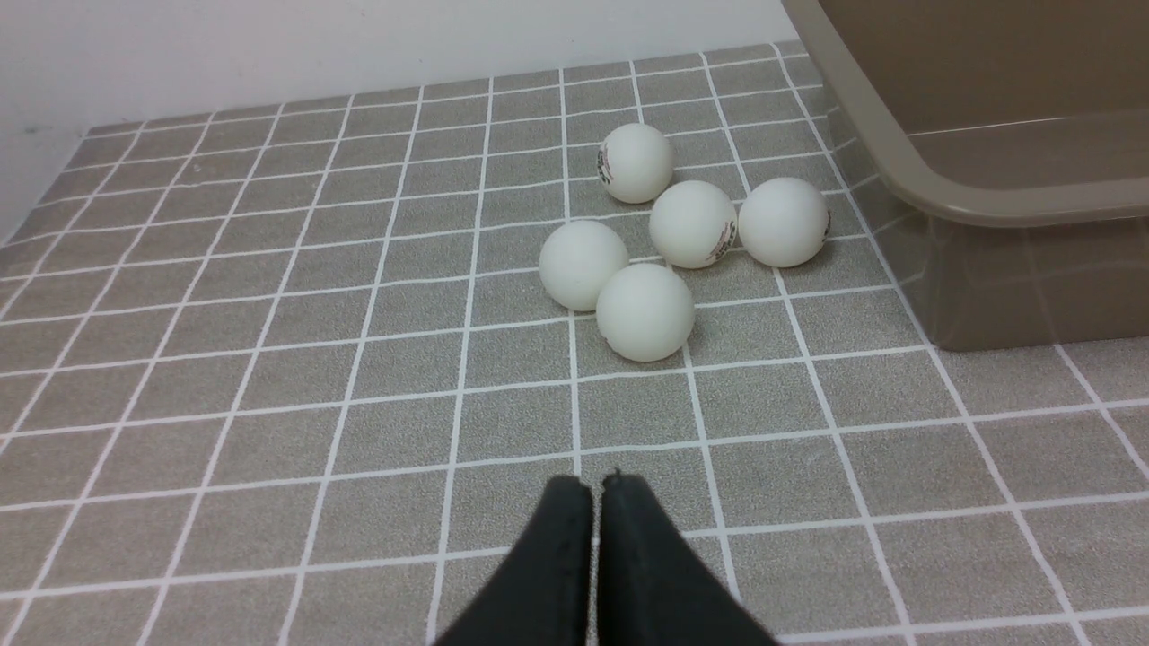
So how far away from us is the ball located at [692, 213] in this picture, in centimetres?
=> 35.9
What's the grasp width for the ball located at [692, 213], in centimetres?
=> 4.0
